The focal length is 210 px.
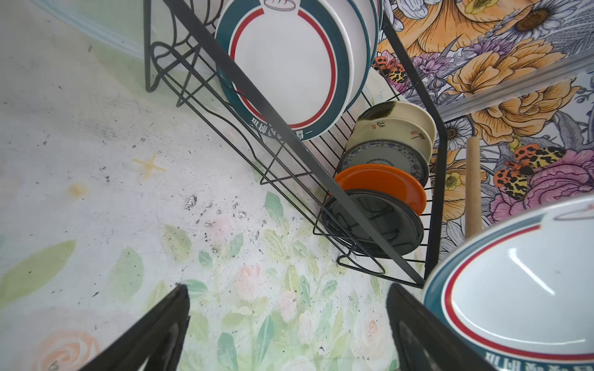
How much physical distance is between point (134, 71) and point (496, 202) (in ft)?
2.989

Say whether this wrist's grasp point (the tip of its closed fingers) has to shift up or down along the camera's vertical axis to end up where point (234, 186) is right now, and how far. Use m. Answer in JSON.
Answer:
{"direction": "up", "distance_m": 0.041}

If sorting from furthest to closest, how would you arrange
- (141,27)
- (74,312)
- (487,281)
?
(141,27) > (74,312) > (487,281)

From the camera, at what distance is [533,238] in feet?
0.460

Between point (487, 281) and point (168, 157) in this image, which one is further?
point (168, 157)

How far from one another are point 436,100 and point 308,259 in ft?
2.440

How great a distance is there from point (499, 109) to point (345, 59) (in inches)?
29.63

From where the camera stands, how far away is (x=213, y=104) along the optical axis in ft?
0.987

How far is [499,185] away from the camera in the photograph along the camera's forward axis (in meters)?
0.629

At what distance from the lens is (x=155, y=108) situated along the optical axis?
0.255m

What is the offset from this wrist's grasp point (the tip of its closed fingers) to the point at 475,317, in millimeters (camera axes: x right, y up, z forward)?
(165, -63, 89)

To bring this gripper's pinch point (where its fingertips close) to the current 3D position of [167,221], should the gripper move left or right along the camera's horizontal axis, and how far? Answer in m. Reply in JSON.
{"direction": "left", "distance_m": 0.141}

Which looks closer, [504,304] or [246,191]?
[504,304]

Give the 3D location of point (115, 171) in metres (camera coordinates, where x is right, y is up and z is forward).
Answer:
(-0.185, 0.007, 0.222)

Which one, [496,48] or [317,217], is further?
[496,48]

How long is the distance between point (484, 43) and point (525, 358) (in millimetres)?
655

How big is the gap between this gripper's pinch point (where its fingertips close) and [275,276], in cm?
23.7

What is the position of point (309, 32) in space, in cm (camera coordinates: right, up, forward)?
(2.3, 15.2, 23.2)

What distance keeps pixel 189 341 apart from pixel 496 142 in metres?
0.917

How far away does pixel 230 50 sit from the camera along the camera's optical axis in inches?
10.48

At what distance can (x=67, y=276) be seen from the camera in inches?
7.46

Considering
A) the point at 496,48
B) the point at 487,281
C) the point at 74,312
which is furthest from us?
the point at 496,48

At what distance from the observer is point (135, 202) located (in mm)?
227

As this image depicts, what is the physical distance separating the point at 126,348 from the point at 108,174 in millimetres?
218

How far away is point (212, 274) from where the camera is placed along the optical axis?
0.262 meters

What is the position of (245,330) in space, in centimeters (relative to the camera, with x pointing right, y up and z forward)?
(-5.8, -18.7, 27.4)

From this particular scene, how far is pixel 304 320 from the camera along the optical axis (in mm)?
330
